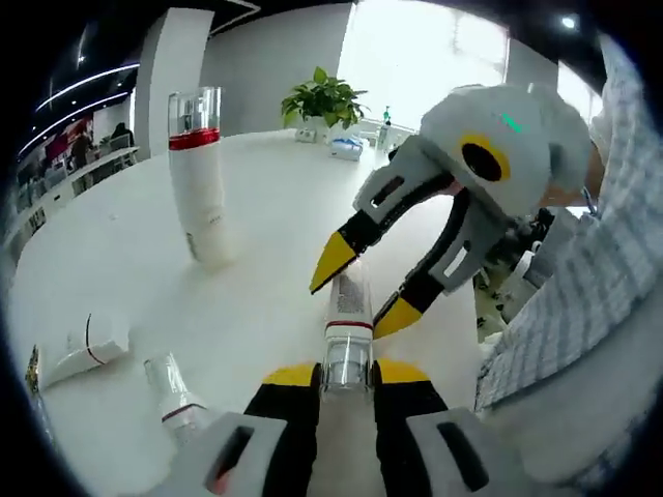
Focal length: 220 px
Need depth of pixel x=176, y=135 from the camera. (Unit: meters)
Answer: 0.109m
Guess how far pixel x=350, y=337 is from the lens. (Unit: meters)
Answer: 0.112m
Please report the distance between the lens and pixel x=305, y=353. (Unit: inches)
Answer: 5.6in
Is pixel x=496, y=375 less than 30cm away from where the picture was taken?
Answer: Yes
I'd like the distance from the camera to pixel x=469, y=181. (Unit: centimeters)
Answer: 10.9cm
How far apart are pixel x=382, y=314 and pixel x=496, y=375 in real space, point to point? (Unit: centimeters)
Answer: 10.8cm
